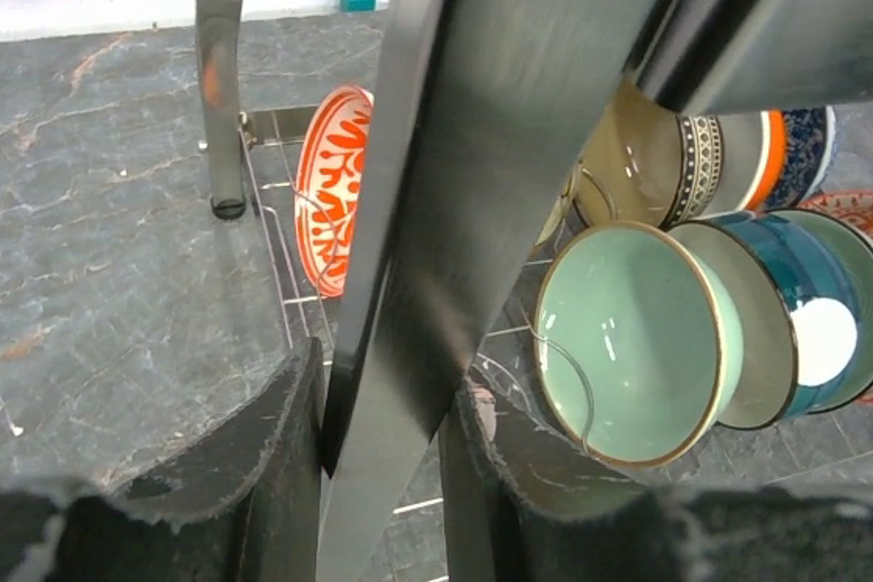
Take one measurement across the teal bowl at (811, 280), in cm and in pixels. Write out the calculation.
True span ≈ 9.5 cm
Edges: (766, 215), (836, 398)
Span in pixels = √((836 - 766)² + (398 - 215)²) = 196 px
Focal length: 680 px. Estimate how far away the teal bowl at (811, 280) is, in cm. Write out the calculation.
Depth = focal length · true span / span in pixels = 680 · 9.5 / 196 = 33.0 cm
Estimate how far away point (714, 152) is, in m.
0.382
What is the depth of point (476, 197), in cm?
7.1
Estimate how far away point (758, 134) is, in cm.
37.8
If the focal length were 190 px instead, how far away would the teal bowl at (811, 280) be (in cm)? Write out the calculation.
Depth = focal length · true span / span in pixels = 190 · 9.5 / 196 = 9.2 cm
